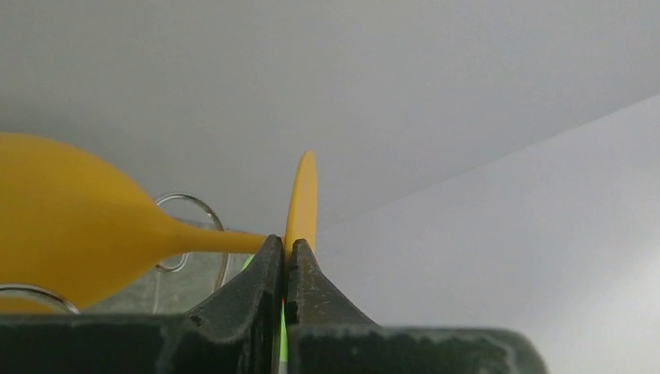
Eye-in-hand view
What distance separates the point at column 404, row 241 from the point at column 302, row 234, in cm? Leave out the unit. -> 73.1
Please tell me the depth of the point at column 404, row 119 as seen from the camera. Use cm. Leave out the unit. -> 58.1
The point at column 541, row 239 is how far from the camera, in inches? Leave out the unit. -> 29.2
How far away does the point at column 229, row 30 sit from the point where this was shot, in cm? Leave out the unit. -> 35.8
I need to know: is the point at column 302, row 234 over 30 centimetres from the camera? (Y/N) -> N
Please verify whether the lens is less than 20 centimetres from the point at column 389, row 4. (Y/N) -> N
